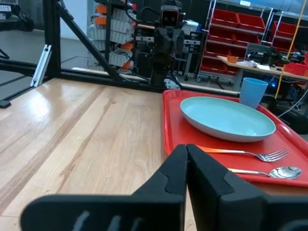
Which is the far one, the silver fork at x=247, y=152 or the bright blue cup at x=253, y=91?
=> the bright blue cup
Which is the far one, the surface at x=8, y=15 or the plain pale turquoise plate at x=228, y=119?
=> the surface at x=8, y=15
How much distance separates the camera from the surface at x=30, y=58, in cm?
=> 307.9 centimeters
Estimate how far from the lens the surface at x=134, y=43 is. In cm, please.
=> 55.5 centimeters
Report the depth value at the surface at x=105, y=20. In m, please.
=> 2.594 meters
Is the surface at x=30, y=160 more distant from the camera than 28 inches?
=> nope
